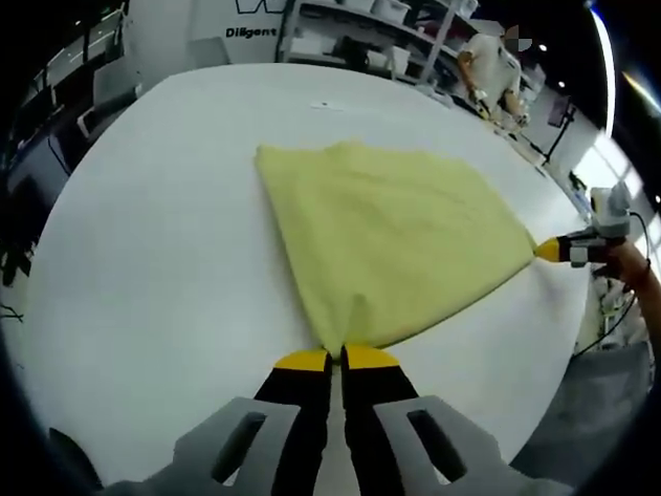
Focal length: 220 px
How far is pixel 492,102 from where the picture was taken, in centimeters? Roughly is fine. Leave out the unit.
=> 95
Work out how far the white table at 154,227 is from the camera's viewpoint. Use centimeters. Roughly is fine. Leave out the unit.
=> 15
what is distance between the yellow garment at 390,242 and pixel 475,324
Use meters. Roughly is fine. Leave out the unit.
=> 0.11
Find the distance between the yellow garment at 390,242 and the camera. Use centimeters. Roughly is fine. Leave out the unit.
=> 18
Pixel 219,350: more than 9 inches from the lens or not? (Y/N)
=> N.
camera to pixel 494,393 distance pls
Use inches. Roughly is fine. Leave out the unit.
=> 5
